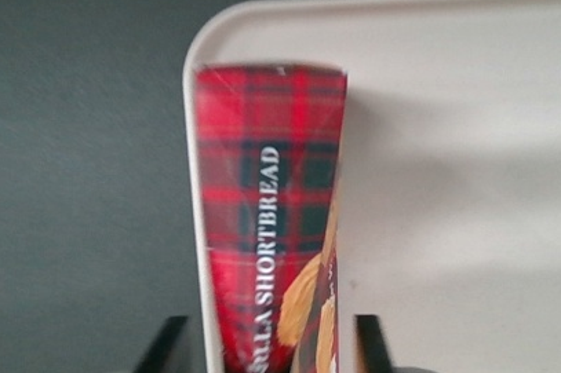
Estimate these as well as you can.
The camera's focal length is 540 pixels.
To bring the tool in line with the tray seen at (523, 187), nudge it right.
The distance separating the red cookie box seen at (272, 282) from the fingertips is 3.5 centimetres.
Ignoring sideways offset, the tray seen at (523, 187) is ahead of the fingertips along the gripper's pointing direction by 8.8 centimetres.
In the wrist camera image, the vertical offset of the tray seen at (523, 187) from the gripper's pointing line is 2.8 centimetres up.
